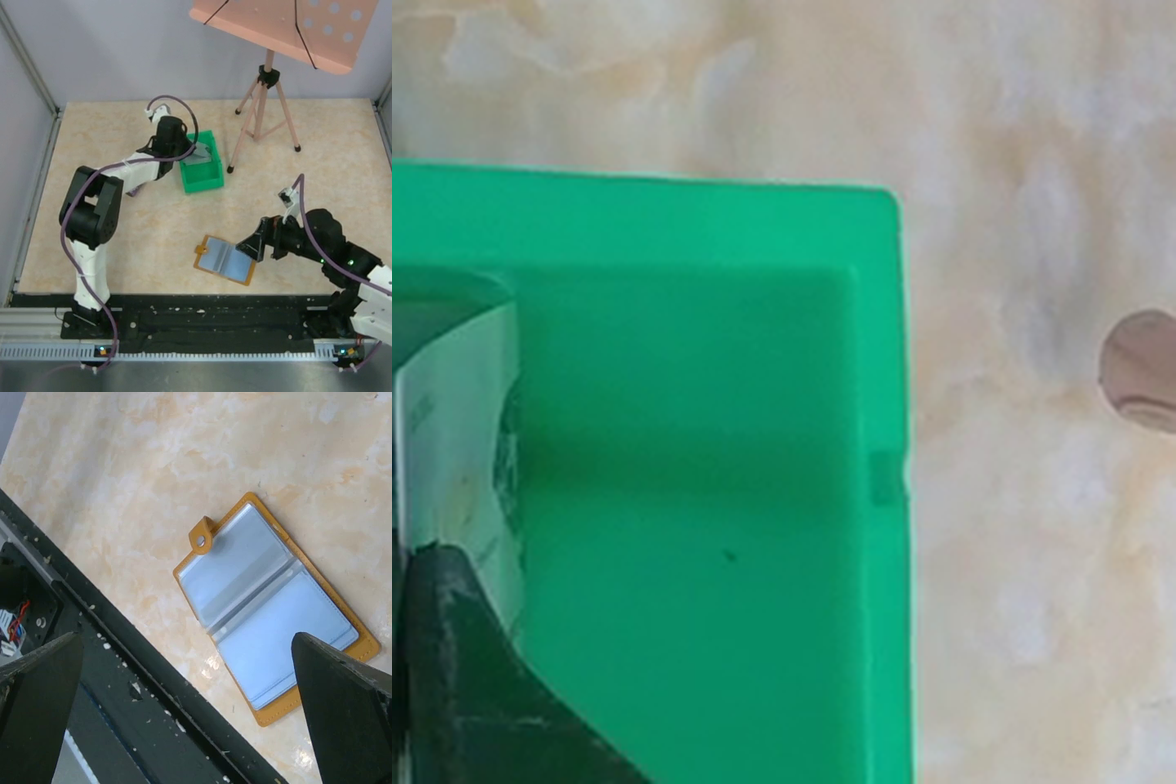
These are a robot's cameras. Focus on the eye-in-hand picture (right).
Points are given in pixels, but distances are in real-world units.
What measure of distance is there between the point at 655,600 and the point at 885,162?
13.3 cm

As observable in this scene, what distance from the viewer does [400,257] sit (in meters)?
0.14

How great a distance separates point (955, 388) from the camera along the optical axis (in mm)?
323

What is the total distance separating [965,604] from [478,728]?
241mm

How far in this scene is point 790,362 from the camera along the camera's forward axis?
0.608 feet

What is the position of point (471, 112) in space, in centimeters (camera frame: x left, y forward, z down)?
(5.1, 23.5, -4.6)

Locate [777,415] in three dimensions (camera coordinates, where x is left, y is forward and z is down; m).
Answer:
(0.002, 0.188, 0.003)

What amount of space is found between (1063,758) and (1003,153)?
0.14m

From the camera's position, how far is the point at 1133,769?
369mm

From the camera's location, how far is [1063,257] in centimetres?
35.1

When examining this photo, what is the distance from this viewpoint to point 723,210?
169 millimetres

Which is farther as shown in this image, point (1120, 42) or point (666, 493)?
point (1120, 42)

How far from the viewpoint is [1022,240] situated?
1.116ft

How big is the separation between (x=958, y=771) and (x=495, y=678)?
0.777ft

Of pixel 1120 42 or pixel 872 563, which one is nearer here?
pixel 872 563

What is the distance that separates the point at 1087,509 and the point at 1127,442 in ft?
0.07

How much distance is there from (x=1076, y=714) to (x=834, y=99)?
0.15m

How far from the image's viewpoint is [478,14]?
236mm

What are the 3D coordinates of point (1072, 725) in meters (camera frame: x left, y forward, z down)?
(-0.062, 0.352, 0.075)

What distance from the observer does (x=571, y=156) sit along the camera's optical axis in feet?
0.82
